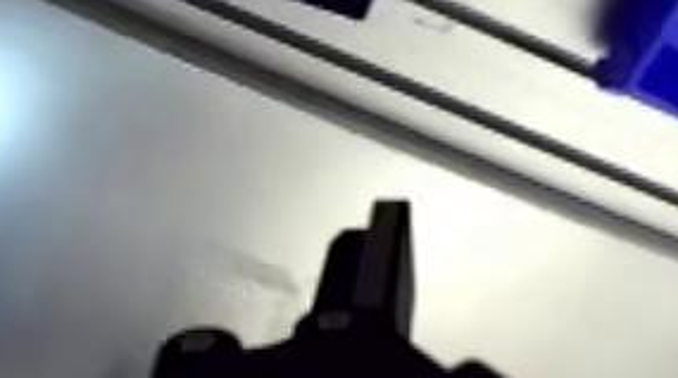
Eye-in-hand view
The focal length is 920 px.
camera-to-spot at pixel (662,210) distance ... 496 mm.
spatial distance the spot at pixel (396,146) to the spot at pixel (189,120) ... 117 mm.
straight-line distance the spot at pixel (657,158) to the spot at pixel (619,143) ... 24 mm.
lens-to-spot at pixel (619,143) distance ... 479 mm.
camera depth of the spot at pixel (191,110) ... 504 mm.
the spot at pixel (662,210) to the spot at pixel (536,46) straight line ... 123 mm.
